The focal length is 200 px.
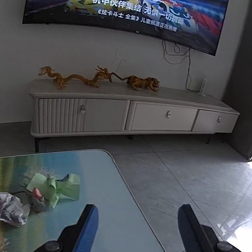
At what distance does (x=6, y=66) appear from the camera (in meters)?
1.13

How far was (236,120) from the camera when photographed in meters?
1.80

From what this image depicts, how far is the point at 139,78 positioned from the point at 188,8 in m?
0.71

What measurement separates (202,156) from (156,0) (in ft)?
4.26

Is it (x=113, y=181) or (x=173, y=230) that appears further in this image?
(x=173, y=230)

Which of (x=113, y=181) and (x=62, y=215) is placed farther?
(x=113, y=181)

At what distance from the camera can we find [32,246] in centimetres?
24.8

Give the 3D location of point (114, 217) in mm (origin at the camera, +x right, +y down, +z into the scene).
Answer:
(-23, 170, 338)

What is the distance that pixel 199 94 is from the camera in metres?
1.81

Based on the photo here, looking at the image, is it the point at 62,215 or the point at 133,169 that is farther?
the point at 133,169

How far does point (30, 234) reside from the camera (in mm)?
267

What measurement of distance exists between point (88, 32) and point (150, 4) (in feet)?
1.56

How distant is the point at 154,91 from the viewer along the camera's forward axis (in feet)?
4.83

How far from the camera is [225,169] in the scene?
4.752ft

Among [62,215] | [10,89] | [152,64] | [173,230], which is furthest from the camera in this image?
[152,64]

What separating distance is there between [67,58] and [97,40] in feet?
0.78

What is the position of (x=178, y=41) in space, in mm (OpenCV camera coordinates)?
(398, -687, 1416)

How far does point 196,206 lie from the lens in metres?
1.02

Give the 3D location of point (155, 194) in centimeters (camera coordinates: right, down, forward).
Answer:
(16.4, 38.9, 105.2)

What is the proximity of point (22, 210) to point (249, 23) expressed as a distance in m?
2.30

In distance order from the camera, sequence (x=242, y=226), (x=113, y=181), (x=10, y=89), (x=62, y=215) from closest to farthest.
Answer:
(x=62, y=215) < (x=113, y=181) < (x=242, y=226) < (x=10, y=89)

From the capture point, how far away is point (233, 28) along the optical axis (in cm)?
160.9

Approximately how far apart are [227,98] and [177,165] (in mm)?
1093
